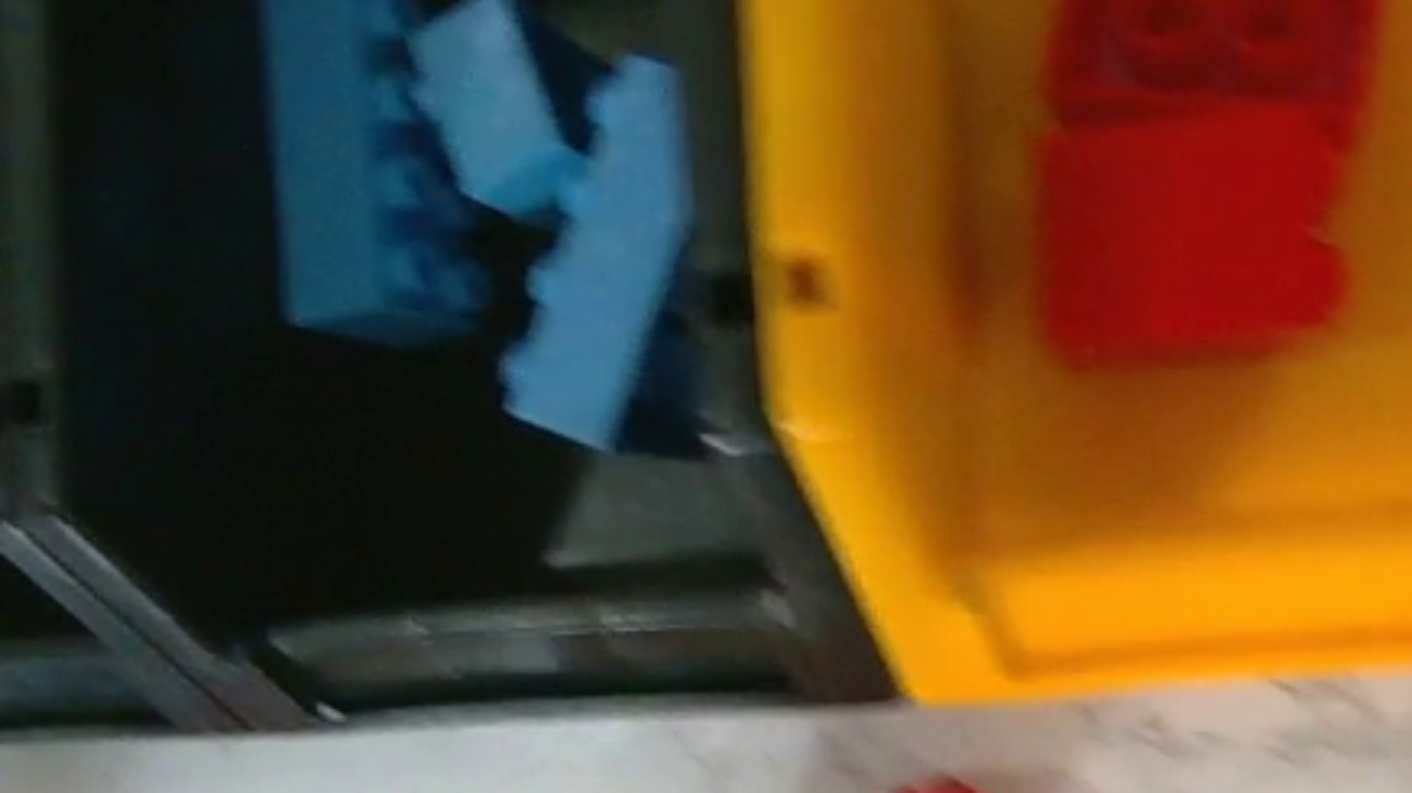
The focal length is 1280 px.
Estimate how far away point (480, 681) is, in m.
0.213
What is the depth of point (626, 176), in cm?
20.9
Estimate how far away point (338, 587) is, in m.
0.236
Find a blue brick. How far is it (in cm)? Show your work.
Position in the image: (503, 82)
Edges: (453, 165), (552, 32)
Apparent span = sqrt((552 - 453)**2 + (165 - 32)**2) = 166 px
Real span ~ 2.9 cm
Distance = focal length * real span / apparent span = 1280 * 2.9 / 166 = 22.4 cm
